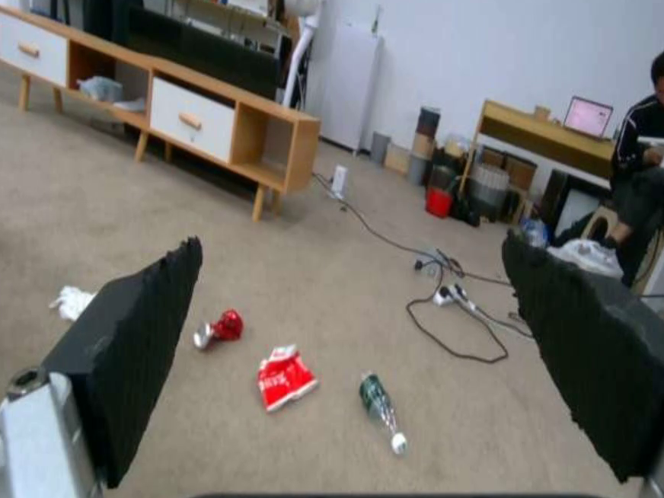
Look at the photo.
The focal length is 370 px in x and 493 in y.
Of the point at (234, 306) and the point at (365, 288), the camera is closer to the point at (234, 306).
From the lens, the point at (266, 122) is about 1.88 metres away.
The z-distance from the camera to the point at (643, 232) is 2.09 metres.
The depth of the point at (550, 121) minus the depth of the point at (611, 206) comes out to 0.58 metres.
